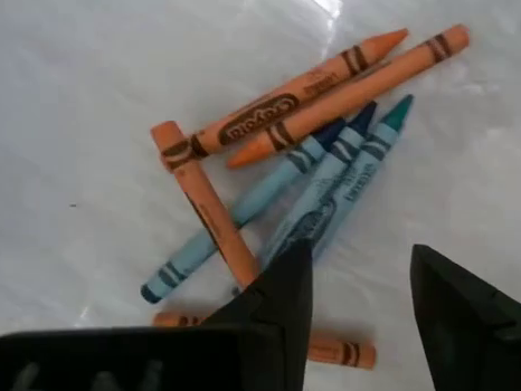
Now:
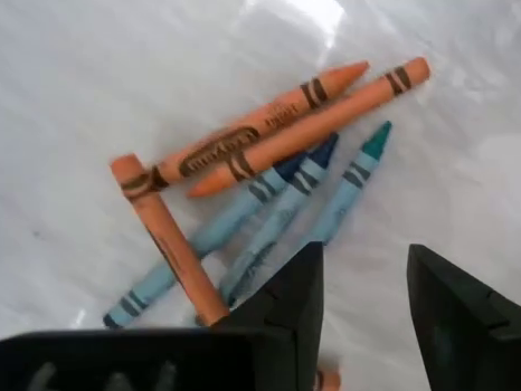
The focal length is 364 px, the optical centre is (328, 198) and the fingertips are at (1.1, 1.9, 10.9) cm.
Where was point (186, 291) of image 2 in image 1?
[226, 260]
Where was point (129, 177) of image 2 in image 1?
[169, 144]
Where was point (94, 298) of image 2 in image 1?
[131, 270]
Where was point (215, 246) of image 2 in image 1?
[252, 216]
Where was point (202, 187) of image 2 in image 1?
[242, 155]
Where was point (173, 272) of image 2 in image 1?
[213, 240]
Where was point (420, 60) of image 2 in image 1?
[460, 27]
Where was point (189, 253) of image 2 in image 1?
[228, 222]
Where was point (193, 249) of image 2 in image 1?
[232, 219]
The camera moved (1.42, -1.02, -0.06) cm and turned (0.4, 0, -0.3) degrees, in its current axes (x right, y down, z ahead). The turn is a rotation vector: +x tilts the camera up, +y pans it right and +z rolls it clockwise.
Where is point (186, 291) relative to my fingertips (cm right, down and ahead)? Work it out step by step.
Same point in image 1: (226, 260)
Lens distortion: small
Corrected for the turn = (226, 260) rotated by (-0.4, 0, 0.3) degrees = (226, 262)
Disparity in x = 226 - 186 = 40 px
Pixels from centre = 226 - 328 = -102 px
Depth = (focal length * move right - pixels from centre * move ahead) / disparity = (364 * 1.42 - (-102) * (-0.06)) / 40 = (516.88 - 6.12) / 40 = 510.76 / 40 = 12.8 cm
Right of the camera = (x - centre x) * depth / focal length = (186 - 328) * 12.8 / 364 = -5.0 cm
Down from the camera = (y - centre y) * depth / focal length = (291 - 198) * 12.8 / 364 = 3.3 cm
Offset = (right, down, depth) - fingertips = (-5.0, 3.3, 12.8) - (1.1, 1.9, 10.9) = (-6.1, 1.4, 1.9) cm
If I closed now, would that point be between the fingertips? no
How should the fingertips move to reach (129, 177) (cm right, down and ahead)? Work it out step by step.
Same point in image 1: (169, 144)
Lens distortion: small
Corrected for the turn = (169, 144) rotated by (-0.4, 0, 0.3) degrees = (169, 146)
Disparity in x = 169 - 129 = 40 px
Pixels from centre = 169 - 328 = -159 px
Depth = (focal length * move right - pixels from centre * move ahead) / disparity = (364 * 1.42 - (-159) * (-0.06)) / 40 = (516.88 - 9.54) / 40 = 507.34 / 40 = 12.7 cm
Right of the camera = (x - centre x) * depth / focal length = (129 - 328) * 12.7 / 364 = -6.9 cm
Down from the camera = (y - centre y) * depth / focal length = (177 - 198) * 12.7 / 364 = -0.7 cm
Offset = (right, down, depth) - fingertips = (-6.9, -0.7, 12.7) - (1.1, 1.9, 10.9) = (-8.0, -2.6, 1.8) cm
If I closed now, would that point be between the fingertips? no
